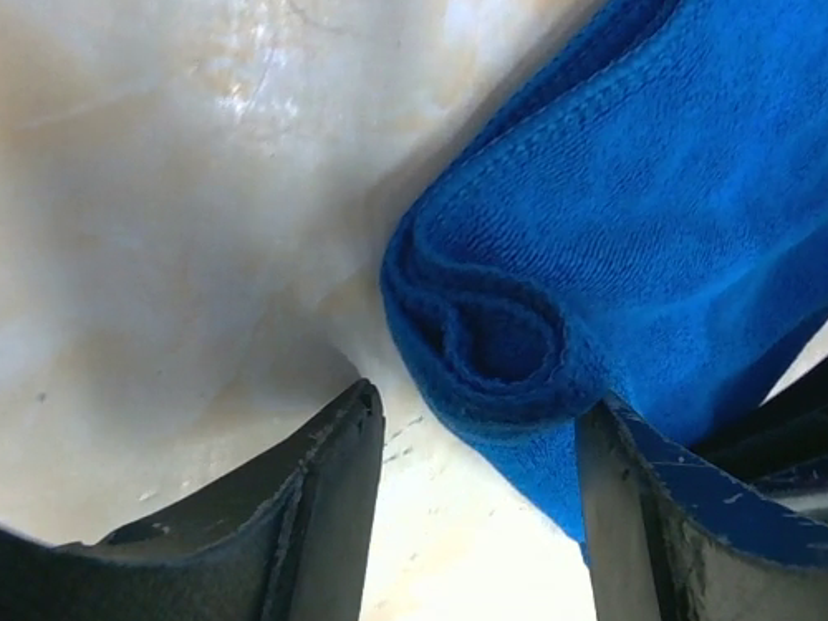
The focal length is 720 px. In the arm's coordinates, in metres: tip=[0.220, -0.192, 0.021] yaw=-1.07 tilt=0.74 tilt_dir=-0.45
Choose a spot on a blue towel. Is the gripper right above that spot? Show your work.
Blue towel: at (674, 201)
Where the gripper would land: (473, 397)
Offset right in the image ≈ 0.060 m
Offset up in the image ≈ 0.030 m
Image right, in the arm's axes = (cos(yaw), sin(yaw)) = (cos(-1.07), sin(-1.07)) = (0.480, -0.877)
Image up, in the arm's axes = (-sin(yaw), cos(yaw)) = (0.877, 0.480)
Move = offset right × image right + offset up × image up = 0.060 × (0.480, -0.877) + 0.030 × (0.877, 0.480) = (0.055, -0.038) m
New position = tip + move = (0.220, -0.192) + (0.055, -0.038) = (0.275, -0.230) m
Distance to move = √(0.055² + (-0.038)²) = 0.067 m
Lined up (within 0.02 m)? 0.067 ≥ 0.02, so no
